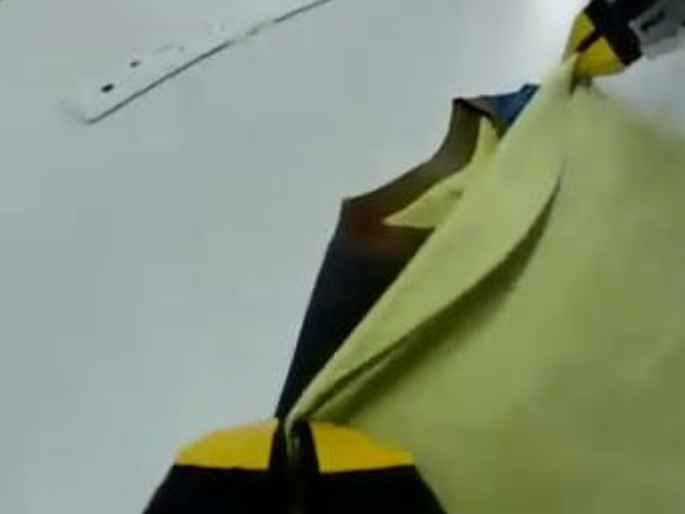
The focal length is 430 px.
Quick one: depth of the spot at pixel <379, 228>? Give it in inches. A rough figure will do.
7
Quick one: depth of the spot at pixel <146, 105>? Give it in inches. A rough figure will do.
10
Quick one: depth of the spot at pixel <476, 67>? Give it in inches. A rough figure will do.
11
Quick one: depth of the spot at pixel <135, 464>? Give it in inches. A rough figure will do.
5
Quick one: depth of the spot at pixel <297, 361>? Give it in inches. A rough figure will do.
6
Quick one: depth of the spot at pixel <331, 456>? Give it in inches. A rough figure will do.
4
